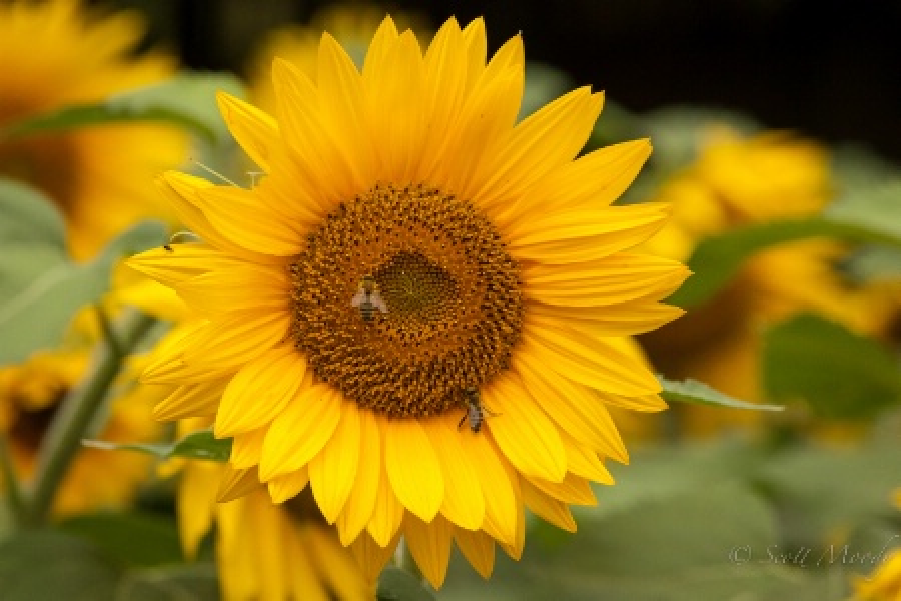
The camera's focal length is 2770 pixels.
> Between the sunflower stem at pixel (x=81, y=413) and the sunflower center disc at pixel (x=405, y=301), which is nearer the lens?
The sunflower center disc.
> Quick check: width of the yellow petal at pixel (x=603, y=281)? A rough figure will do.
Approximately 14 mm.
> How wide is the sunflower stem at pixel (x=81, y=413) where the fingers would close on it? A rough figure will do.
Approximately 14 mm.
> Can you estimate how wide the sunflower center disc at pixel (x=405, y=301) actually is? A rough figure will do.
Approximately 74 mm.
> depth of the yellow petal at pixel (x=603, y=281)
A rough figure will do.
Approximately 890 mm.
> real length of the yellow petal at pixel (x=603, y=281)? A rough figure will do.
Approximately 52 mm.
